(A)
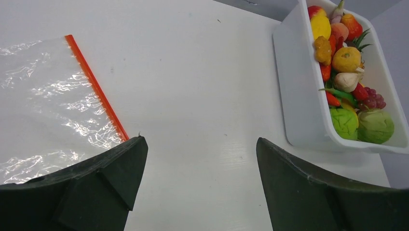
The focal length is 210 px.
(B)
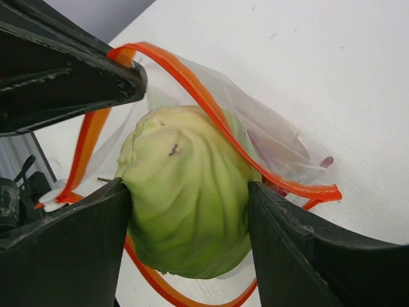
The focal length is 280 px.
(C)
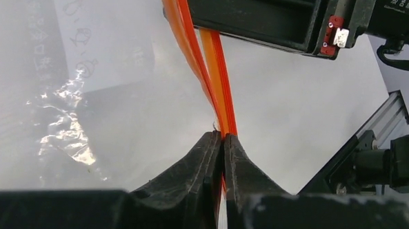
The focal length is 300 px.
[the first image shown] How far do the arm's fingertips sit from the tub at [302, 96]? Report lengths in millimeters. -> 413
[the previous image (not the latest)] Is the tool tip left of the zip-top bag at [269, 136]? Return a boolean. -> true
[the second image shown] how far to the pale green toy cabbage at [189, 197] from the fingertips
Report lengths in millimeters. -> 25
